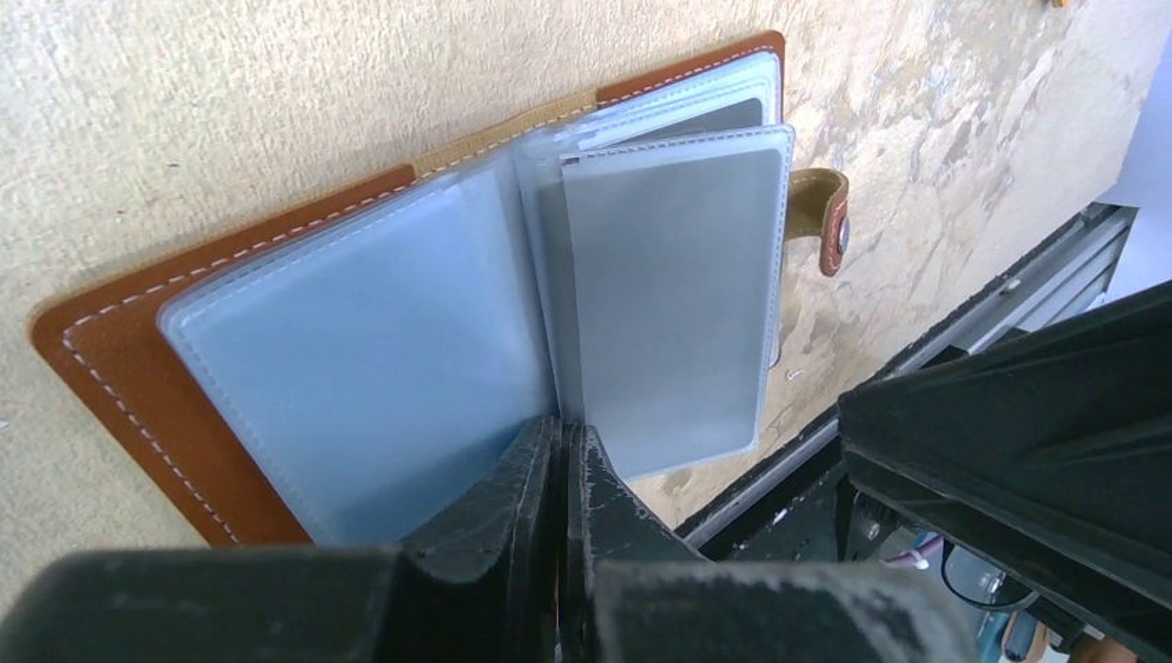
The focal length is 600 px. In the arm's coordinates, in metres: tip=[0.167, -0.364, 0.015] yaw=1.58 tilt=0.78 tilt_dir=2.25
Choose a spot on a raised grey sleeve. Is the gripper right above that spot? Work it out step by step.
Raised grey sleeve: at (677, 290)
Going straight down, the gripper lands at: (545, 421)
Error right in the image ≈ 0.022 m
Error up in the image ≈ 0.037 m
Image right, in the arm's axes = (cos(yaw), sin(yaw)) = (cos(1.58), sin(1.58)) = (-0.009, 1.000)
Image up, in the arm's axes = (-sin(yaw), cos(yaw)) = (-1.000, -0.009)
Move = error right × image right + error up × image up = 0.022 × (-0.009, 1.000) + 0.037 × (-1.000, -0.009) = (-0.037, 0.022) m
New position = tip + move = (0.167, -0.364) + (-0.037, 0.022) = (0.130, -0.342) m
Distance to move = √((-0.037)² + 0.022²) = 0.043 m
Lined up (within 0.02 m)? 0.043 ≥ 0.02, so no
